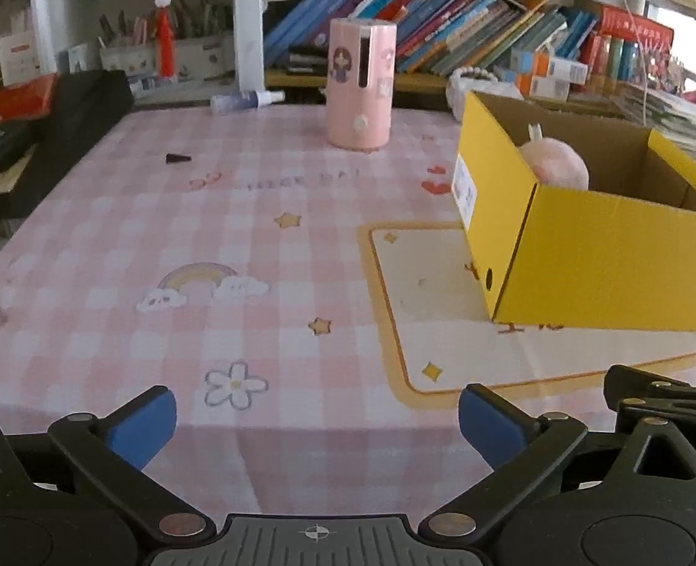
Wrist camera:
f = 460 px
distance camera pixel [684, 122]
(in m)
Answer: Looks like 0.564 m.
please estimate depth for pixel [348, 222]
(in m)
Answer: 0.435 m from the camera.
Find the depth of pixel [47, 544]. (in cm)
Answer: The camera is 4.7 cm from pixel [47, 544].
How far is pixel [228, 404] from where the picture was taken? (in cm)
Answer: 26.6 cm or so.
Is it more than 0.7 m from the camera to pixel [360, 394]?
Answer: No.
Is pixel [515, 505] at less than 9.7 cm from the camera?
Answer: Yes.
